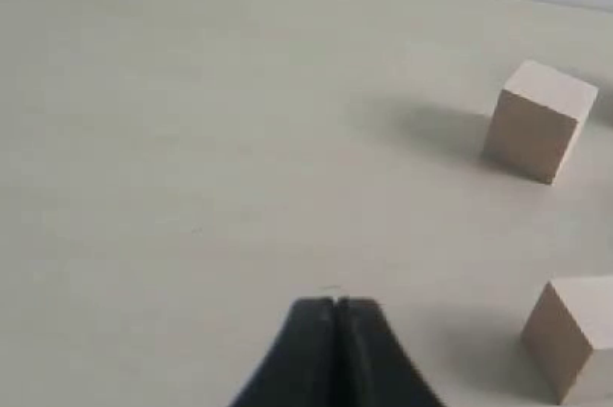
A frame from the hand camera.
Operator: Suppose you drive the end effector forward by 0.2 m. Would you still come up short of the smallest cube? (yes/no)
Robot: no
